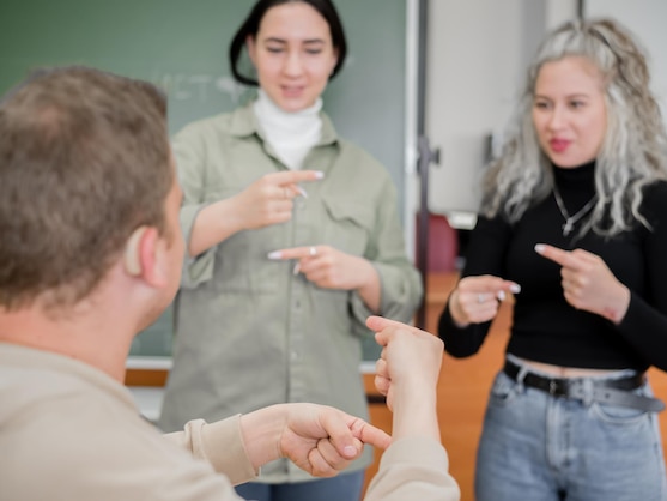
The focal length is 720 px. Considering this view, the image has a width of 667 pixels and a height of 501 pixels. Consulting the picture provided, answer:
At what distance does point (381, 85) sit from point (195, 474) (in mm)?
1505

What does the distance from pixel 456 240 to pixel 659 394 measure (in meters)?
0.80

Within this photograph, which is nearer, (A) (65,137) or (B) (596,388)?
(A) (65,137)

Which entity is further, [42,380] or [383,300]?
[383,300]

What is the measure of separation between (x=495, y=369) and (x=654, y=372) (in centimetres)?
51

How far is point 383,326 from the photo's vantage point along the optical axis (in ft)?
2.38

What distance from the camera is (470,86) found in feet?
7.61

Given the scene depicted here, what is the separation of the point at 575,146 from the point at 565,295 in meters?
0.30

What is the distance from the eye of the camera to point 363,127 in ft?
6.30

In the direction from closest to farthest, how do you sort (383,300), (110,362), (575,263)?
(110,362) → (575,263) → (383,300)

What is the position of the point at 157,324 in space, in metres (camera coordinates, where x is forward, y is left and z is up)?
(1.98, 0.48, -0.20)

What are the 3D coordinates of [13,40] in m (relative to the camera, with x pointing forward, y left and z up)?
(1.96, 0.86, 0.57)

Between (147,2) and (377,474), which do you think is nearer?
(377,474)

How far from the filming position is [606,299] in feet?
3.99

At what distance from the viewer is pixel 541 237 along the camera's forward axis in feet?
4.50

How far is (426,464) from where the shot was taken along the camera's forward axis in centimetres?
61

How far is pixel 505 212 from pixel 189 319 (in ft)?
2.16

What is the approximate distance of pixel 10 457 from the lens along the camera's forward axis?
0.50 metres

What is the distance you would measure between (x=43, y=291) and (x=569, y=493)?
3.36 ft

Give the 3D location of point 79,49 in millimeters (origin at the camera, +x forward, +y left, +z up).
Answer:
(1964, 687, 543)

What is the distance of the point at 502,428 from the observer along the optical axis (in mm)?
1332

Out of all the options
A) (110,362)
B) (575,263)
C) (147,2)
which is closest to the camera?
(110,362)

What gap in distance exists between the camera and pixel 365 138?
193 cm
